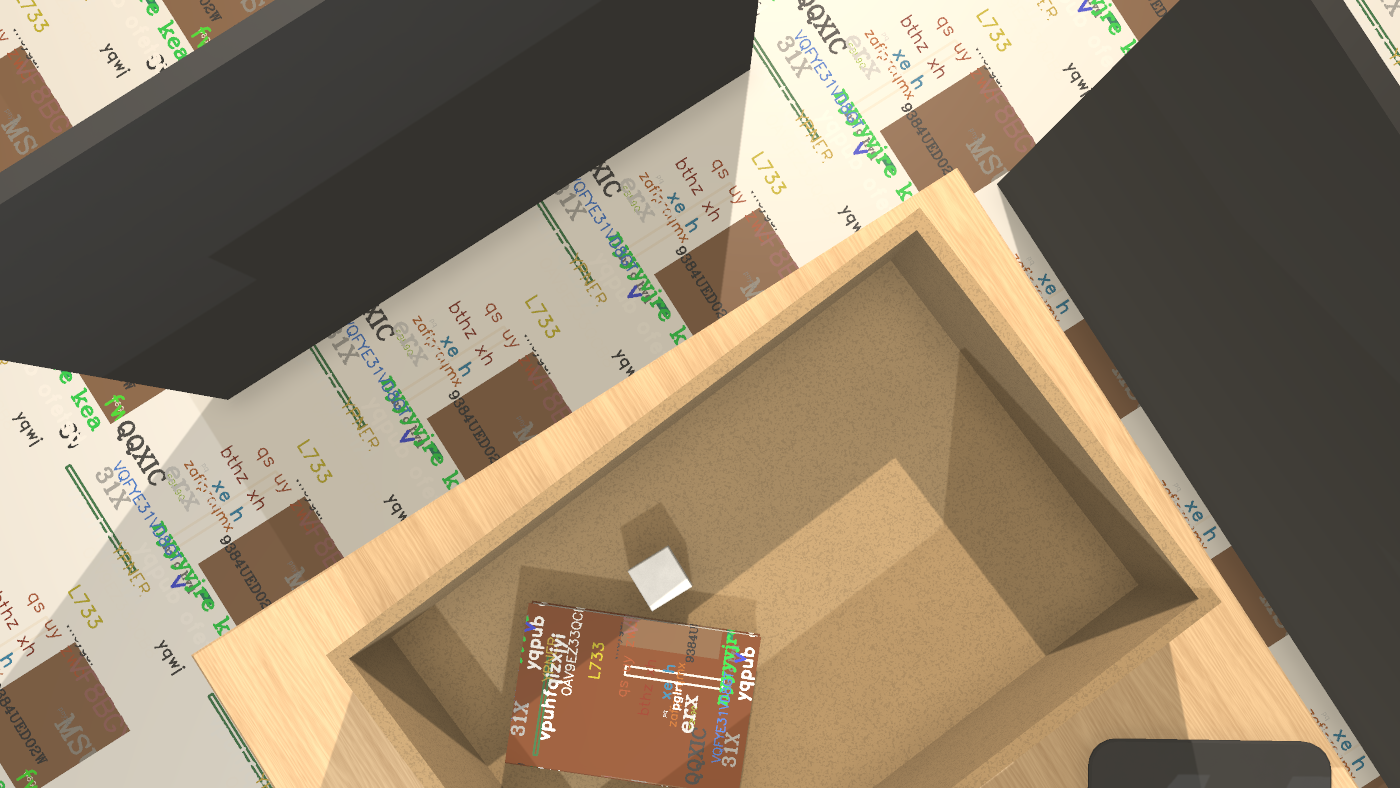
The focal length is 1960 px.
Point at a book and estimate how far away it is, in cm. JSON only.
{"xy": [632, 698], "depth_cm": 175.4}
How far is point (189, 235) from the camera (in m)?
1.814
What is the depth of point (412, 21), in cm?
161.2
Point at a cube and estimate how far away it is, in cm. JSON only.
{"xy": [660, 578], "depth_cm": 175.2}
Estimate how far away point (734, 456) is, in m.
1.799
